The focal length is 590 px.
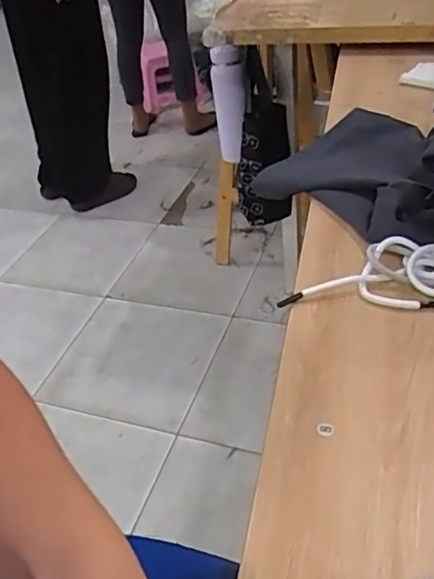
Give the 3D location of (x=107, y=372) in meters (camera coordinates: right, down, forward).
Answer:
(-0.283, 0.213, 1.522)

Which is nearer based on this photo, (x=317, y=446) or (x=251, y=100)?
(x=317, y=446)

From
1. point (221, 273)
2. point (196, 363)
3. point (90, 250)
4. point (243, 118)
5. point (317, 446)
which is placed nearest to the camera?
point (317, 446)

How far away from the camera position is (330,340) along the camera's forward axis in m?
0.468

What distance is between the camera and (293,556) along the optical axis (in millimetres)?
349

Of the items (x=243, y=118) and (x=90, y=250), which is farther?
(x=90, y=250)

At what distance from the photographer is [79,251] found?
2010 mm

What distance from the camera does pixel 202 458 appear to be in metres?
1.311

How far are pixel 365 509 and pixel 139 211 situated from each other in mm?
1831

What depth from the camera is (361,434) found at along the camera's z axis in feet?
1.314

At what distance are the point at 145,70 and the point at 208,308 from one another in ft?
5.155

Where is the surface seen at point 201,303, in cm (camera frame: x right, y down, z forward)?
(-4.7, 3.9, 170.3)

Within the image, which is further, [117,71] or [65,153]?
[117,71]

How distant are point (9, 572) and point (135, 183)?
2038mm

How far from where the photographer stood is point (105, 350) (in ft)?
5.254

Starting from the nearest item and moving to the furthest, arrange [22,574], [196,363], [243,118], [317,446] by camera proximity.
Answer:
1. [22,574]
2. [317,446]
3. [243,118]
4. [196,363]

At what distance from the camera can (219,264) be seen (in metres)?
1.853

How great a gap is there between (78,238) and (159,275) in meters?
0.419

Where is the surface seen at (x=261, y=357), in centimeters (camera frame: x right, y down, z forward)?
(11.3, 17.4, 152.6)

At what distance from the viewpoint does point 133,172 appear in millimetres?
2350

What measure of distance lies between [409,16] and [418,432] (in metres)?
0.784

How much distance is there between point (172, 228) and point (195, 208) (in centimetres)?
13.9

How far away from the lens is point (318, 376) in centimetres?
44.4
